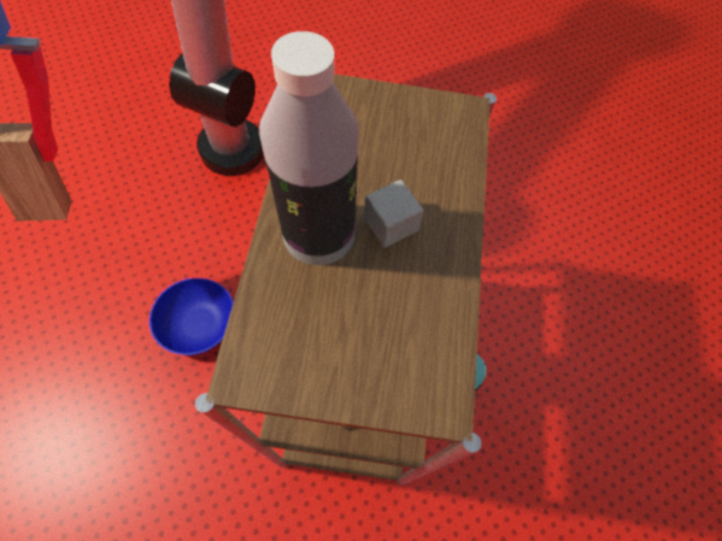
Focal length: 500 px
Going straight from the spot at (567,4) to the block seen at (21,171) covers 1285 mm.
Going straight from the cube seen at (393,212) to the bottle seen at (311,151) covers 114 mm.
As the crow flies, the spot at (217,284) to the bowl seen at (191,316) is 74 mm.
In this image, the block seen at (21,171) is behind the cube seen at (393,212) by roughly 199 mm.
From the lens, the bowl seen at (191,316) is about 859 mm away.
